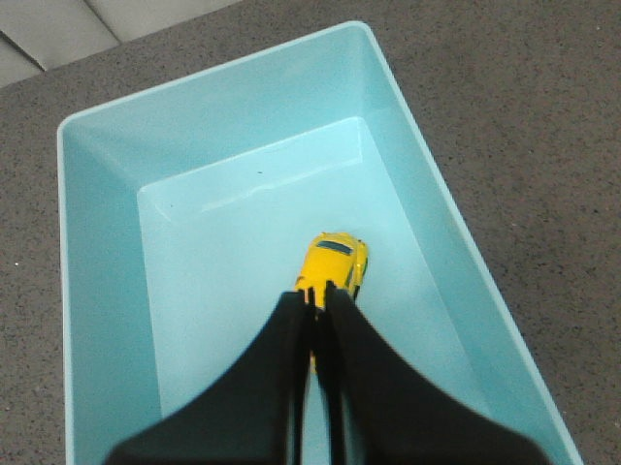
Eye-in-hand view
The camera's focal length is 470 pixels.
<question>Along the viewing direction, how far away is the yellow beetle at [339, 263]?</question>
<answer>Roughly 33.6 centimeters from the viewpoint.</answer>
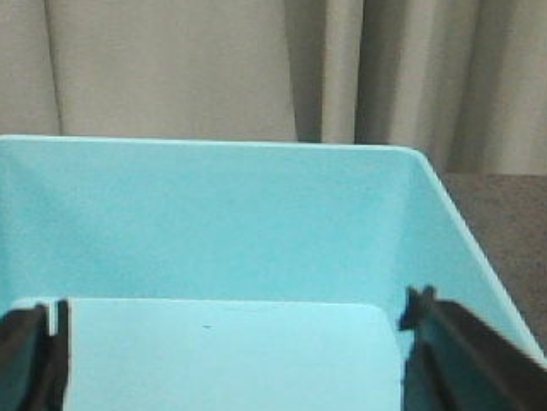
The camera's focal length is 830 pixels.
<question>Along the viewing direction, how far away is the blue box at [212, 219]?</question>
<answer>Roughly 47.2 centimeters from the viewpoint.</answer>
